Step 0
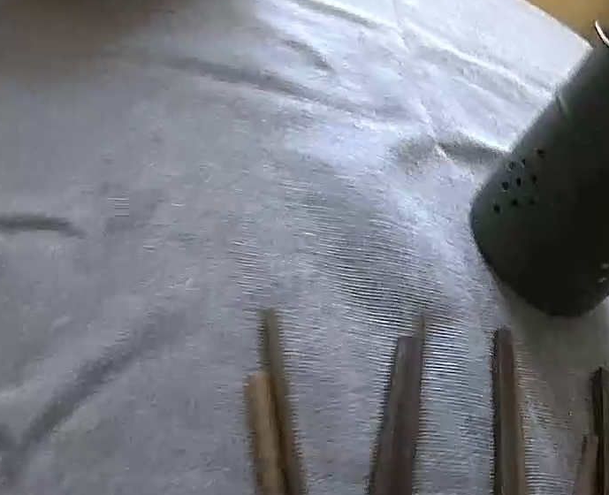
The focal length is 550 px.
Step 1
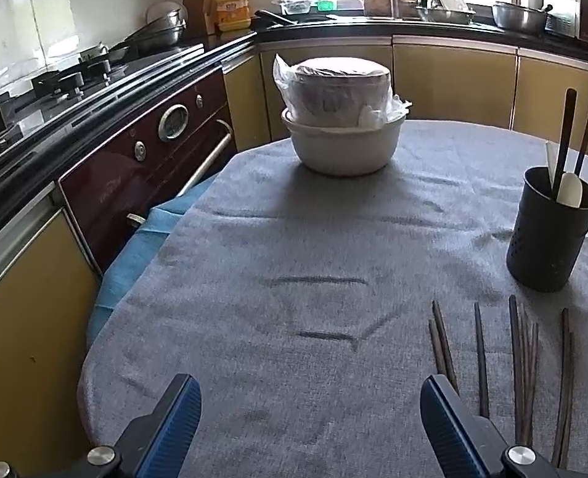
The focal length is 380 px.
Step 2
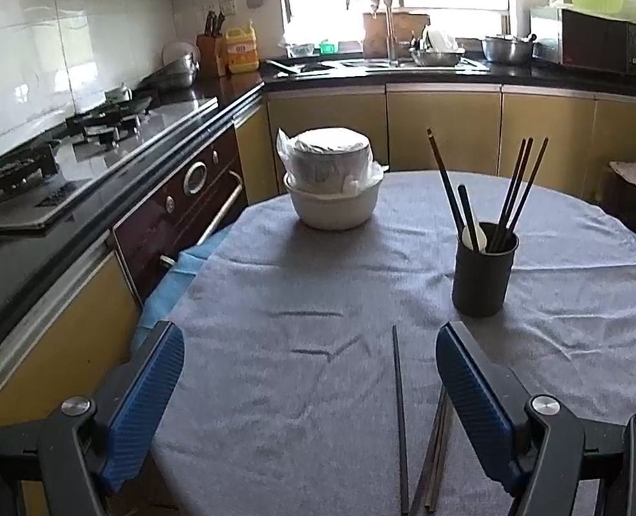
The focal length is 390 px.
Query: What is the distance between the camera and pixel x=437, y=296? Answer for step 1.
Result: 329 mm
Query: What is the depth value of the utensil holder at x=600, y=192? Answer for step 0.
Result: 168 mm
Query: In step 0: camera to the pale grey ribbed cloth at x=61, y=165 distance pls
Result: 183 mm
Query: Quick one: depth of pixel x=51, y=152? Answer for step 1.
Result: 342 mm
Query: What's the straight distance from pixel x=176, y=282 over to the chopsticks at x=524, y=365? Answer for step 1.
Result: 344 mm
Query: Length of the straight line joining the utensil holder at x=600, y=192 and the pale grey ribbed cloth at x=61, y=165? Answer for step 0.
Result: 188 mm
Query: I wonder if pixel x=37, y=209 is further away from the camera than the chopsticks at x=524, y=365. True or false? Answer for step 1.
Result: true
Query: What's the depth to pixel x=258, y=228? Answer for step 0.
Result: 187 mm
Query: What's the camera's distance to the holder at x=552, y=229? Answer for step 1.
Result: 279 mm
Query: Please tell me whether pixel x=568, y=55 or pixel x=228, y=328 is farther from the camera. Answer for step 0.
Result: pixel x=568, y=55
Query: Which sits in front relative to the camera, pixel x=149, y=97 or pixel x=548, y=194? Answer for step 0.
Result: pixel x=548, y=194
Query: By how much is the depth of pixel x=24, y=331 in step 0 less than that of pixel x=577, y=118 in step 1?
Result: 886 mm
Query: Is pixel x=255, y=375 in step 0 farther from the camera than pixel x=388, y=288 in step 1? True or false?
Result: false
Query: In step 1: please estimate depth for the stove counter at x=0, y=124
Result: 417 mm
